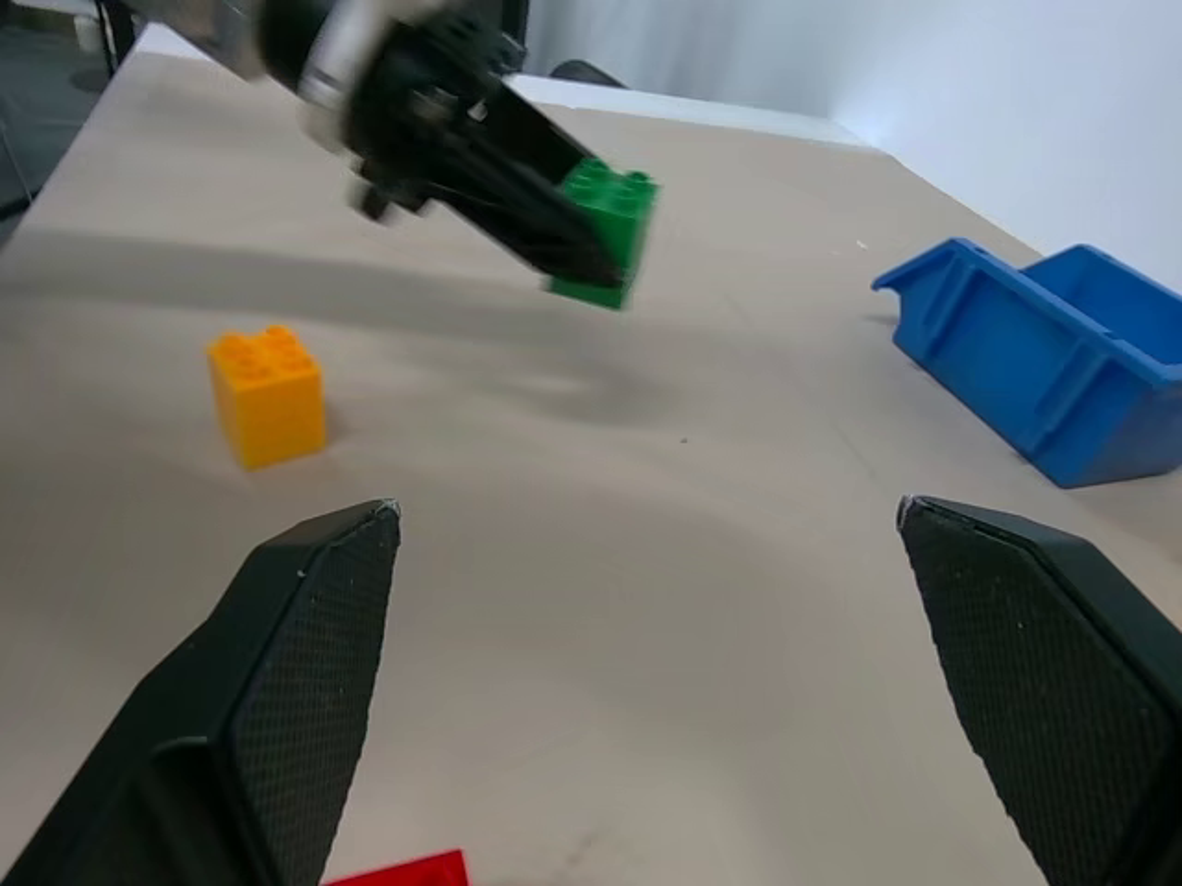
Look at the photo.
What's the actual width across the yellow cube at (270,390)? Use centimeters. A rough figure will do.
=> 4
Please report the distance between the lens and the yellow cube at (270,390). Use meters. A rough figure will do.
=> 0.25
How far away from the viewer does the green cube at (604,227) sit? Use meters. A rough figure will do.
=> 0.27
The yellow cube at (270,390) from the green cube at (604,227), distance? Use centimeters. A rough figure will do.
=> 13
